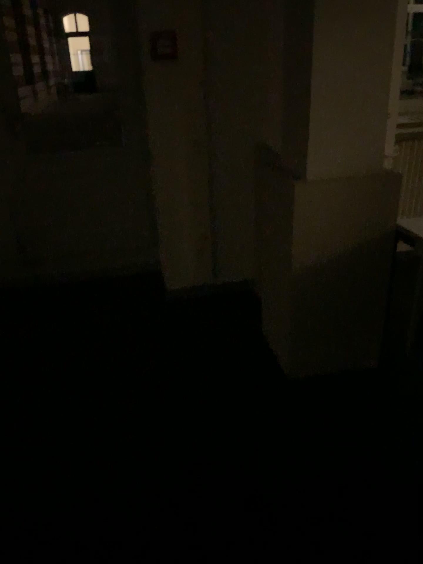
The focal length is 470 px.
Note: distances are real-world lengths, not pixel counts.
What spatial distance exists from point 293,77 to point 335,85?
0.77ft

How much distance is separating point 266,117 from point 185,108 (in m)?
0.48

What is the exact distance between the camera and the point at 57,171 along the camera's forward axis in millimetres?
3164

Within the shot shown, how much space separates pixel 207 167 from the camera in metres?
2.84

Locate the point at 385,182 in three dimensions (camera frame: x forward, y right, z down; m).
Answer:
(2.01, 0.74, -0.39)

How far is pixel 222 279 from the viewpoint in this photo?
3188 millimetres

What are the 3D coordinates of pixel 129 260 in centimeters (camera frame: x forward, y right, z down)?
(350, -60, -12)

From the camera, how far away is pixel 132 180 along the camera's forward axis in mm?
3252

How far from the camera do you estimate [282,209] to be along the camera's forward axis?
2.15 m

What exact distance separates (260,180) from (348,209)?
3.18ft

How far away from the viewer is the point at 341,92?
1.85m

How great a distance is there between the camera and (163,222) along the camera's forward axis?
9.78ft

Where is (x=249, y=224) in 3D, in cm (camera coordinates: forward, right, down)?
(303, 25, -33)

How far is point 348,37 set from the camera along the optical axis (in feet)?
5.82

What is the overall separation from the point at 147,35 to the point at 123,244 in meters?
1.44

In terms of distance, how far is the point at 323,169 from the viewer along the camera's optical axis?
1.96 m
